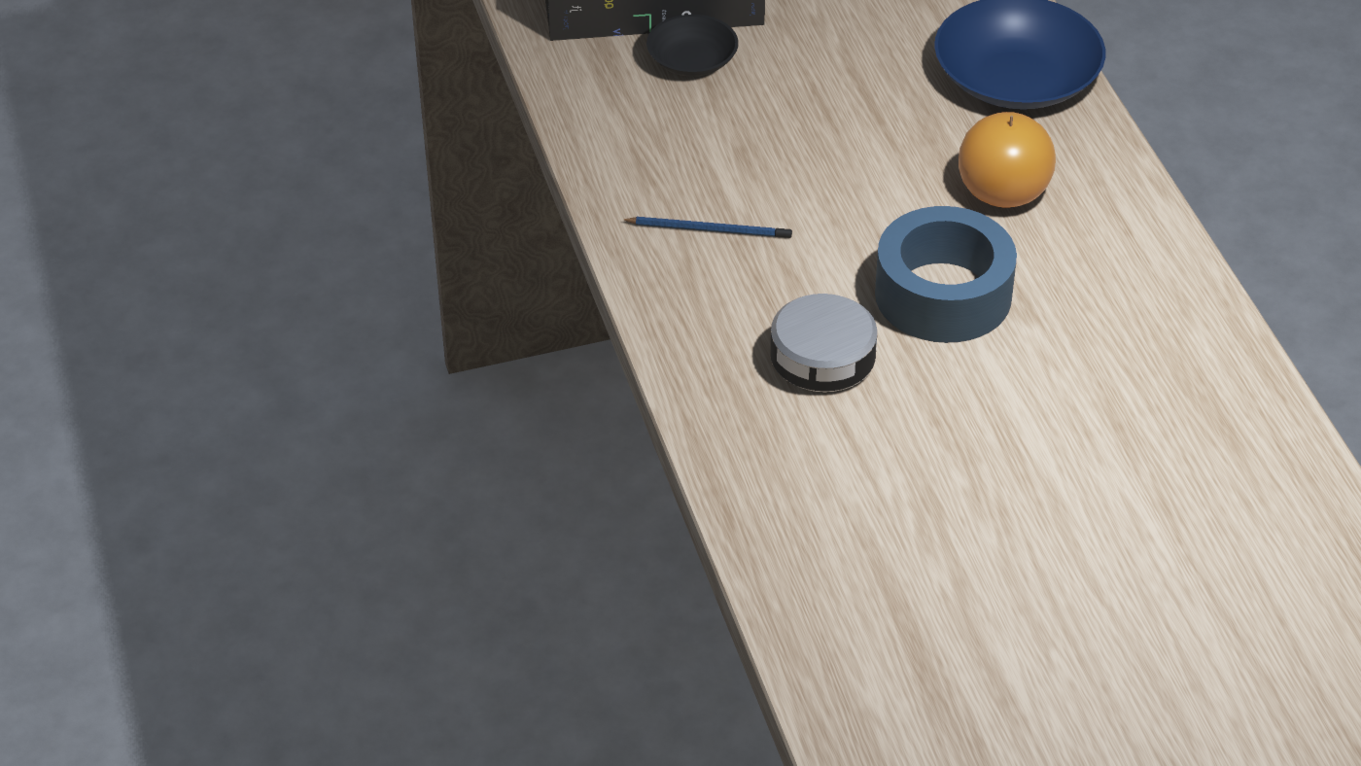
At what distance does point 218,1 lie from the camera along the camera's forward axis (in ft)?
12.385

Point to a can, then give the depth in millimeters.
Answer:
[823, 342], 2120 millimeters

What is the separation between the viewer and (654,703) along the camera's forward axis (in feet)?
9.526

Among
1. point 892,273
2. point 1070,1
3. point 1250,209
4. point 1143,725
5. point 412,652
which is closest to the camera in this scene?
point 1143,725

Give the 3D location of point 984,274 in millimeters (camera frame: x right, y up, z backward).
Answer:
(245, 87, -2155)

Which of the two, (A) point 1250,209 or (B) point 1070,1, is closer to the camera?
(A) point 1250,209

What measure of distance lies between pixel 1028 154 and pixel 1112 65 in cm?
148.9

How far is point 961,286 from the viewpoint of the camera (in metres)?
2.146

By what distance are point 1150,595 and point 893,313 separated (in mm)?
336

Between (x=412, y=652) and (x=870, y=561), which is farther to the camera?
(x=412, y=652)

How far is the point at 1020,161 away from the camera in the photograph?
2229 millimetres

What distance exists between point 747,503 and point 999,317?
28.5 centimetres

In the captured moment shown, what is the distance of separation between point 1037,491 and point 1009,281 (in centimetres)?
19.5

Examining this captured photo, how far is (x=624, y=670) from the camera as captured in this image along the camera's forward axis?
2.936 metres

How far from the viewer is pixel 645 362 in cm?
215.5

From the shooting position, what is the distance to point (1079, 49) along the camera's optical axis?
2.406 metres

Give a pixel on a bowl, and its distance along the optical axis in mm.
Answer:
[1020,52], 2425 mm

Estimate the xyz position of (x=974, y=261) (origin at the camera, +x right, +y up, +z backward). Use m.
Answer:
(0.244, 0.100, -2.218)

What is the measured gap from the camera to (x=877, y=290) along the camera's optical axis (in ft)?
7.191
